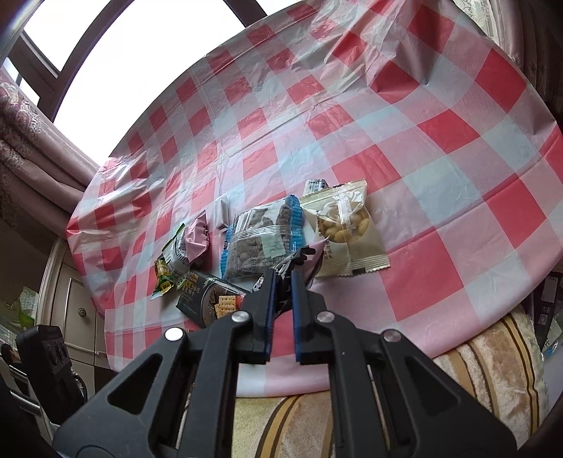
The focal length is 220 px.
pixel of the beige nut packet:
(345, 229)
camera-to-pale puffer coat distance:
Pale puffer coat not visible
